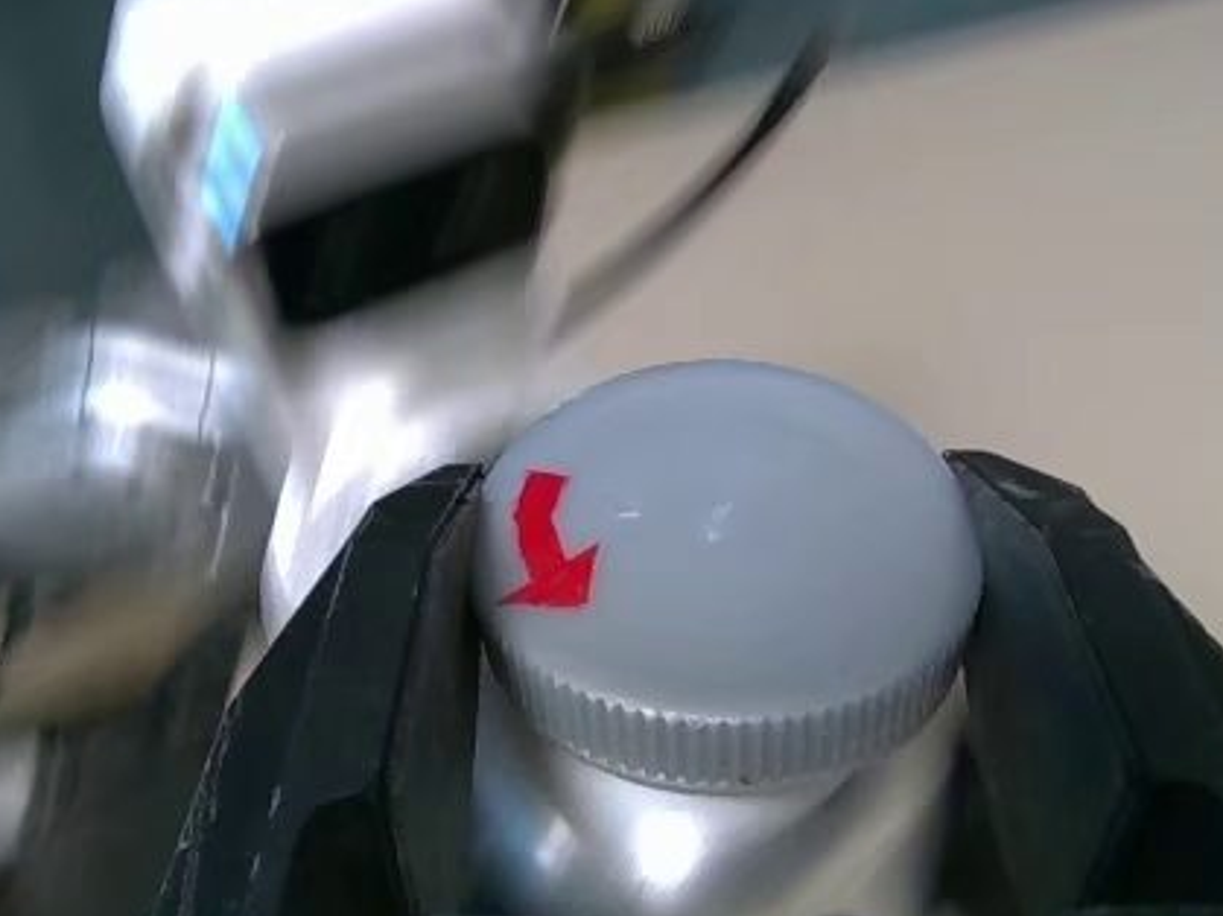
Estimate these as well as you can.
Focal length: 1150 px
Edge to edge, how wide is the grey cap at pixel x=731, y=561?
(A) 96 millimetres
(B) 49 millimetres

(B)

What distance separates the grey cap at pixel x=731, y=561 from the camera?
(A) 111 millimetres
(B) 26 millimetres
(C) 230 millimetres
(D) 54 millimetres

(A)

